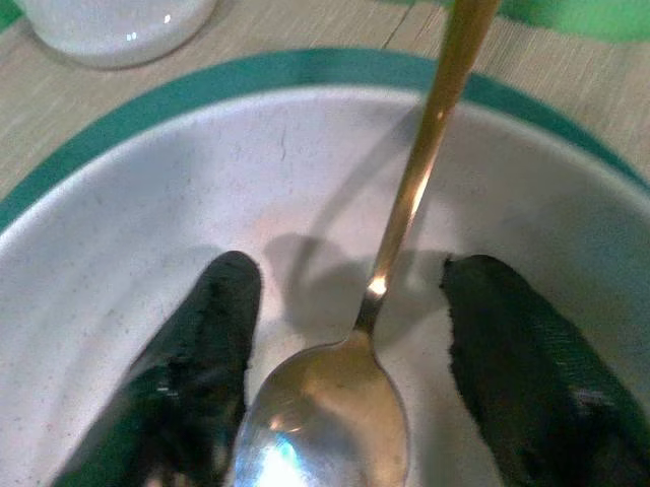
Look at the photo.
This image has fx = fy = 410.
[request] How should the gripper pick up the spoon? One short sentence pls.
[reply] Close the fingers gently on the thin handle and lift it clear of the rim.
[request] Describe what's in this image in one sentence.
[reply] A gold-colored spoon rests in a pale bowl with a green rim, between two dark gripper fingers, with parts of a white item and green items behind.
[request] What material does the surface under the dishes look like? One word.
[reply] Wood
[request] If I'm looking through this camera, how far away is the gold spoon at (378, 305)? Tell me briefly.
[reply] Roughly 10.7 cm from the viewpoint.
